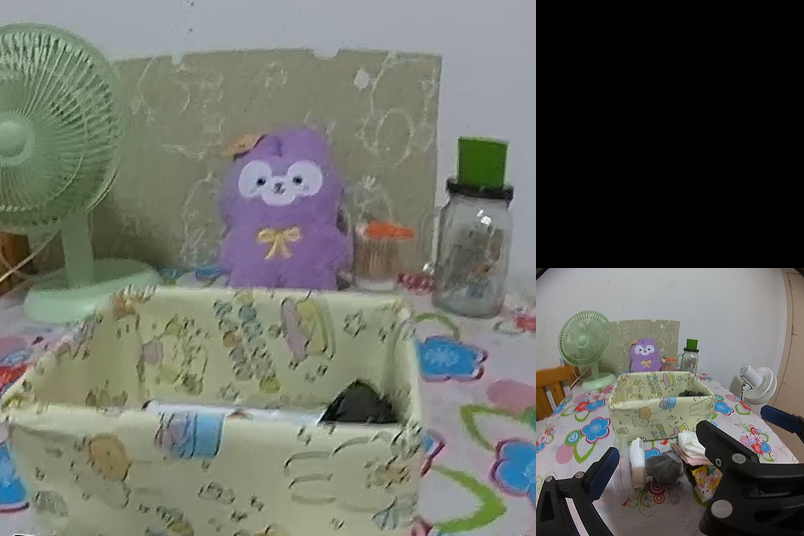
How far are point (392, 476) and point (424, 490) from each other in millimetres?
119

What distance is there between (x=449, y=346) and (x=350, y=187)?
0.267 meters

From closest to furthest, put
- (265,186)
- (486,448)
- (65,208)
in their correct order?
(486,448), (65,208), (265,186)

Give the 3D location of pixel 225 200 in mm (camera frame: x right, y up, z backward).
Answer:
(-48, 78, -630)

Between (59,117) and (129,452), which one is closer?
(129,452)

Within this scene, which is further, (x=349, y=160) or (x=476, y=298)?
(x=349, y=160)

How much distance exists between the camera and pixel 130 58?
0.668 m

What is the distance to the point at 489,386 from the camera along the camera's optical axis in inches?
16.64

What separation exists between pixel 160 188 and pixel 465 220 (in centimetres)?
38.8

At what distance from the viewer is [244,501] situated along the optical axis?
22.3 centimetres

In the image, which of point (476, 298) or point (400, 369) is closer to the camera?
point (400, 369)

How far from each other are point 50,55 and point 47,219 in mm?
168

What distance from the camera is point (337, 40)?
636mm

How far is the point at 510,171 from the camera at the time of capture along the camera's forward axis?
2.139 ft

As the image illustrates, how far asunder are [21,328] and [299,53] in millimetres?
459

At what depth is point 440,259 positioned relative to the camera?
57.0 centimetres

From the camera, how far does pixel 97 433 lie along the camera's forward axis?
22.0 cm

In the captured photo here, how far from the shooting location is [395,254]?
0.621 meters

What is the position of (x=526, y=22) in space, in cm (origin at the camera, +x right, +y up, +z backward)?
(31.5, 32.5, -59.2)

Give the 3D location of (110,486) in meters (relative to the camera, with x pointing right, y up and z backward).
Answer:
(-0.073, -0.098, -0.231)

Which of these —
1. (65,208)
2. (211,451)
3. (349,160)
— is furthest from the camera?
(349,160)

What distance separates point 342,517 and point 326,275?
381mm

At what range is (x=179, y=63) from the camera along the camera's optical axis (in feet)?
2.182
